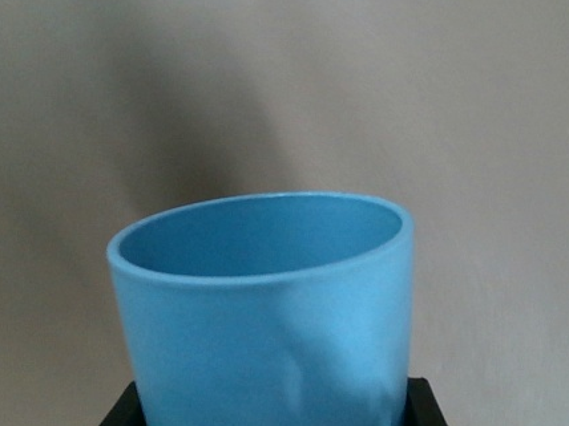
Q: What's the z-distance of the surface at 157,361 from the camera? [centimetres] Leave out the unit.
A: 11.6
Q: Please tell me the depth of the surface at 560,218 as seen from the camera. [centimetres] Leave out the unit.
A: 29.3
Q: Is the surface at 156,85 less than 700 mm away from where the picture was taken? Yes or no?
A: yes
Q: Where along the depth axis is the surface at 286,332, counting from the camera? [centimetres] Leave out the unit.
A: 10.6
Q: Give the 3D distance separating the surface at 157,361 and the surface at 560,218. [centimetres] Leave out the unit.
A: 26.2
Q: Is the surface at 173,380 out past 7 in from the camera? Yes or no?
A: no
